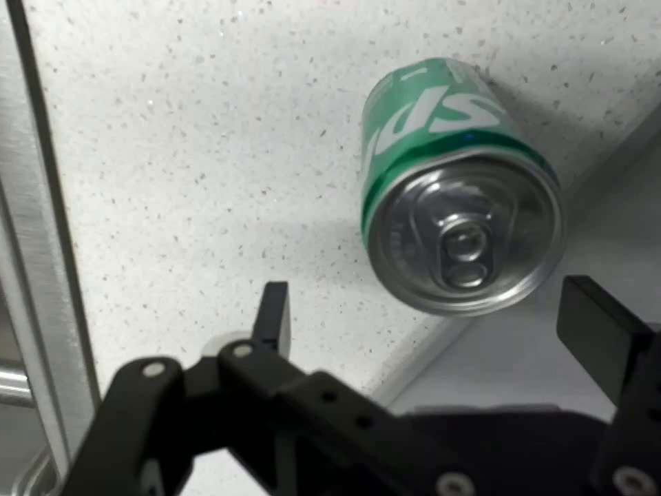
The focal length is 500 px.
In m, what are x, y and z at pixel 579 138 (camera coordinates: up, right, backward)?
(0.049, 0.111, -0.225)

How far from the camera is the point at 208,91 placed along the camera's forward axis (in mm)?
226

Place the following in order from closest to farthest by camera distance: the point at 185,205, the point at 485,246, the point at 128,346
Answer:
the point at 485,246
the point at 185,205
the point at 128,346

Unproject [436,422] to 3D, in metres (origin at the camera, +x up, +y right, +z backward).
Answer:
(-0.032, 0.019, -0.091)

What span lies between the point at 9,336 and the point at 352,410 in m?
0.515

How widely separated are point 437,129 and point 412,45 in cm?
8.8

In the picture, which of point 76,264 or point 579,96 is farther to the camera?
point 76,264

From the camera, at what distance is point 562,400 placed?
0.305 meters

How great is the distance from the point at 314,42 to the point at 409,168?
0.352 feet

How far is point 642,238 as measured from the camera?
244 millimetres

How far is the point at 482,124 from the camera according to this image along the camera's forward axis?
13.7 centimetres

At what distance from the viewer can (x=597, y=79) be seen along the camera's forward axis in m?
0.211

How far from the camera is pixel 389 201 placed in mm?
135

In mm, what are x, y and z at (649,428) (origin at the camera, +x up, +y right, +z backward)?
(-29, 50, -80)

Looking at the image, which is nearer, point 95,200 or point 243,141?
point 243,141

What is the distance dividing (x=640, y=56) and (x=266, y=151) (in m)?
0.165

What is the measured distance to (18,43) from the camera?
221 millimetres

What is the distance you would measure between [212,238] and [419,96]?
14.5 centimetres

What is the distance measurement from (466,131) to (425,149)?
0.039ft

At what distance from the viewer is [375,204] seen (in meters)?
0.136

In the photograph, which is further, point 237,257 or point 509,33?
point 237,257

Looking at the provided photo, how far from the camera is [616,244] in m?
0.247

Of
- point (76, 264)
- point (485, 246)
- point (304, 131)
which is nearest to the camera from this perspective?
point (485, 246)
